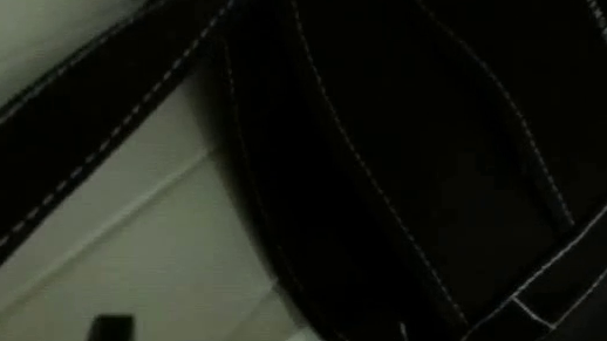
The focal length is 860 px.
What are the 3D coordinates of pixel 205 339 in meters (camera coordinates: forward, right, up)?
(0.416, -0.048, -0.083)

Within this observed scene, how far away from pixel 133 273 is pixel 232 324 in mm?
76

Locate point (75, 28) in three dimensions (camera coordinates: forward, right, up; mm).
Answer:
(378, -101, 62)

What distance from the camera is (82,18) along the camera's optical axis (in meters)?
0.382

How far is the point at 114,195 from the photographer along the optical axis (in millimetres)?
380

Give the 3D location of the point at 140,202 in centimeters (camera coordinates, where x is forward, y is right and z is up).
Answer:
(39.4, -7.6, -1.5)

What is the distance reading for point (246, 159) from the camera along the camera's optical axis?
44.4cm

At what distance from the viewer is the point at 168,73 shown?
291 millimetres

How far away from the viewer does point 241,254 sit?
45.4cm

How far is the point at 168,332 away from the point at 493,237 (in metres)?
0.174

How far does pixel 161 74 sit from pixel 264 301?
20.3 cm

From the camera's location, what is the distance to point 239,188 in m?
0.457

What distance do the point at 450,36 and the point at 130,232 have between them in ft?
0.613

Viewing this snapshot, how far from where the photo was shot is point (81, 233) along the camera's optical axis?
1.176ft

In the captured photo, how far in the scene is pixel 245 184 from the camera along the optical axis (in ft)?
1.481

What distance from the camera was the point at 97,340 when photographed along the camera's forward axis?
0.140m
